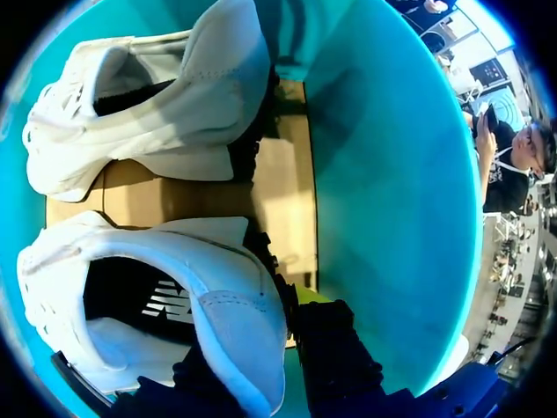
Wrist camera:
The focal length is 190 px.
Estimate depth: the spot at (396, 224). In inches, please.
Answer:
3.0
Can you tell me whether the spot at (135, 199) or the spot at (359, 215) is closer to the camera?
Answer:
spot at (359, 215)
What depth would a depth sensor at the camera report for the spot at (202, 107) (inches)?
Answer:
2.7
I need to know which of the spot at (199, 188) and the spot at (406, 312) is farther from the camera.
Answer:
spot at (199, 188)
